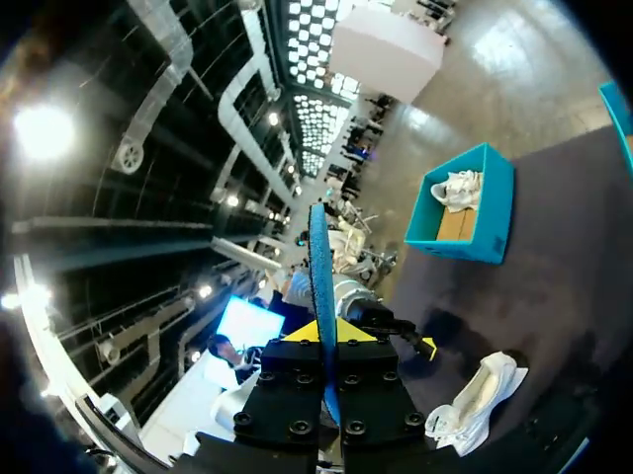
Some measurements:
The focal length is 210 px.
**Work out whether the point at [358, 302] or the point at [194, 287] is the more distant one.
A) the point at [358, 302] B) the point at [194, 287]**
B

**What's the distance to the point at [353, 232] from the camera position?
A) 2.78 meters B) 1.73 meters C) 1.08 meters**
A

**distance camera the point at [243, 191]
A) 6.74 meters B) 64.78 meters C) 30.47 meters D) 14.34 meters**
A

**What's the depth of the point at [418, 173] in this frame?
A) 1.36 meters B) 3.07 meters C) 4.62 meters D) 2.04 meters**
B

**how far away is the point at [194, 287] from the point at [418, 173]
A) 7.06 meters B) 13.47 meters**
A

**Judging by depth only, is the point at [470, 385] nearer to the viewer than the point at [289, 152]?
A) Yes B) No**
A

